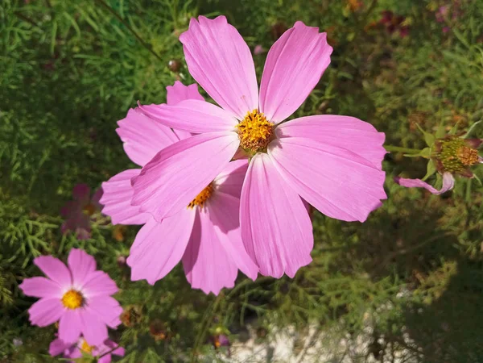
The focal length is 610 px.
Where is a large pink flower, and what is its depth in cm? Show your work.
Location: (270, 144)
Edges: (180, 38), (342, 219)
Size in the image = sqrt((342 - 180)^2 + (219 - 38)^2) = 243 px
Real size ≈ 7.1 cm
Distance = focal length * real size / size in the image = 610 * 7.1 / 243 = 17.8 cm
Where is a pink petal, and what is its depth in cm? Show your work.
Location: (274, 221)
Edges: (256, 155), (290, 276)
Size in the image = sqrt((290 - 256)^2 + (276 - 155)^2) = 126 px
Real size ≈ 3.7 cm
Distance = focal length * real size / size in the image = 610 * 3.7 / 126 = 17.9 cm
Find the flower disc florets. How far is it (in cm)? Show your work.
Location: (455, 156)
Edges: (435, 148), (476, 164)
Size in the image = sqrt((476 - 435)^2 + (164 - 148)^2) = 44 px
Real size ≈ 1.5 cm
Distance = focal length * real size / size in the image = 610 * 1.5 / 44 = 20.8 cm
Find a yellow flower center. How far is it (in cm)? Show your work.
Location: (255, 131)
Edges: (254, 152), (255, 110)
Size in the image = sqrt((255 - 254)^2 + (152 - 110)^2) = 42 px
Real size ≈ 1.3 cm
Distance = focal length * real size / size in the image = 610 * 1.3 / 42 = 18.9 cm
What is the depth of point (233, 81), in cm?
18.5
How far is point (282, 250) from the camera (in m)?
0.177
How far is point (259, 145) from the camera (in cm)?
18.4
